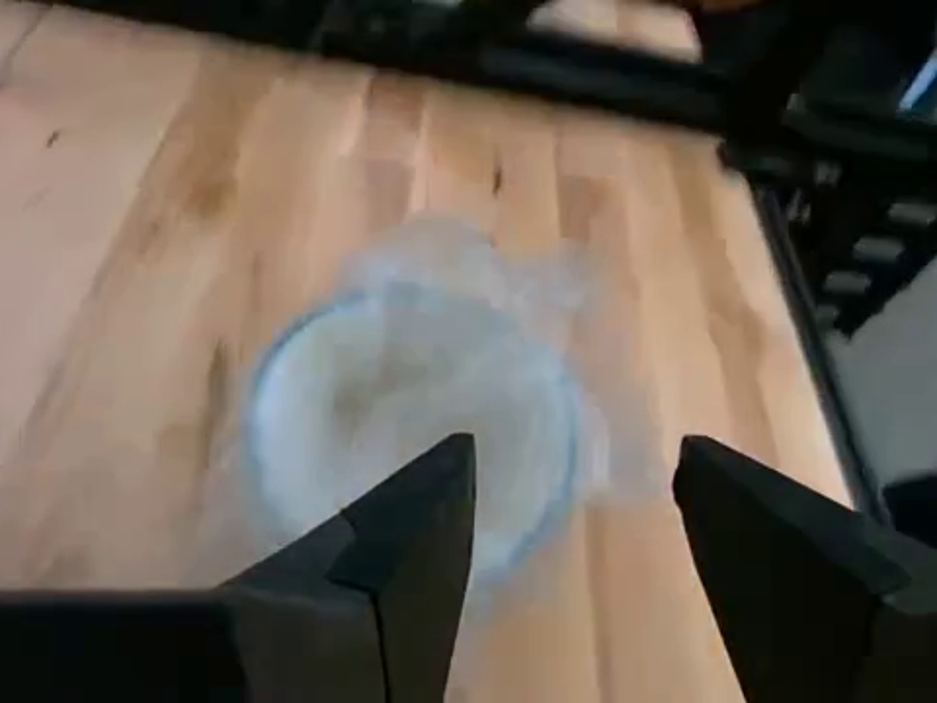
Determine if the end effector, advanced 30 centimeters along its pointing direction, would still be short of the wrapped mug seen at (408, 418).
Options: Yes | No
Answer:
No
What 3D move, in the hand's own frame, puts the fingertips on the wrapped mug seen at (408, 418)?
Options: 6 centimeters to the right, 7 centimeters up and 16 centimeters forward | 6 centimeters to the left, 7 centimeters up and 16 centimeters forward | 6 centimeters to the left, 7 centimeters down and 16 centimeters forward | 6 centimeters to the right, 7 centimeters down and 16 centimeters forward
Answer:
6 centimeters to the left, 7 centimeters down and 16 centimeters forward
